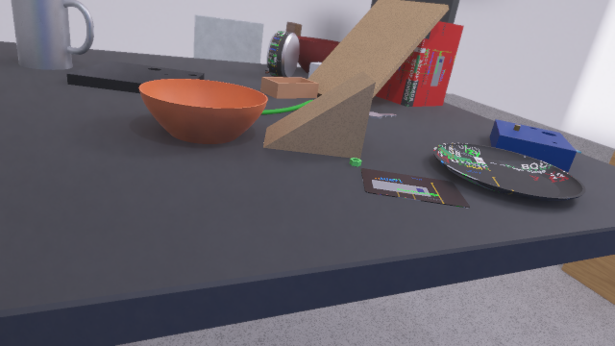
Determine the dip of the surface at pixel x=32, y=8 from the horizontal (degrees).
90°

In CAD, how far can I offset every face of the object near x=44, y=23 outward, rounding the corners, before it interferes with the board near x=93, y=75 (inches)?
1 inch

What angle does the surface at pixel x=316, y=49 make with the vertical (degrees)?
9°

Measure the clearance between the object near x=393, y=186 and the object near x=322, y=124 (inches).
1 inch

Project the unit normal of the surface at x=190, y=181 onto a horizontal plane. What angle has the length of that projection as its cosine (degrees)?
90°

